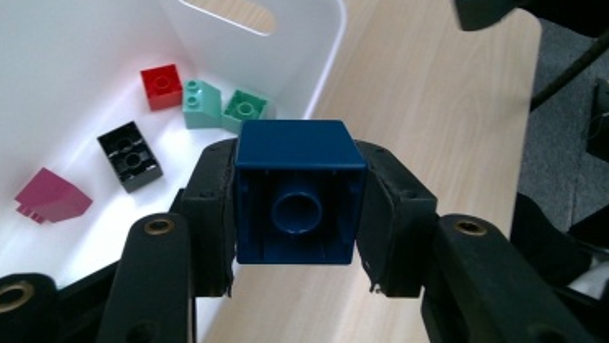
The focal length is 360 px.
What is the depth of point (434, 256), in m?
0.071
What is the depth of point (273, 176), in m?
0.090
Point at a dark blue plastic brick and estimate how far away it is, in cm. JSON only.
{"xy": [299, 160], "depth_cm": 8.2}
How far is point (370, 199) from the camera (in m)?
0.083
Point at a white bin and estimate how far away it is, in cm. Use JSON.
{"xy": [35, 50], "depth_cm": 23.1}
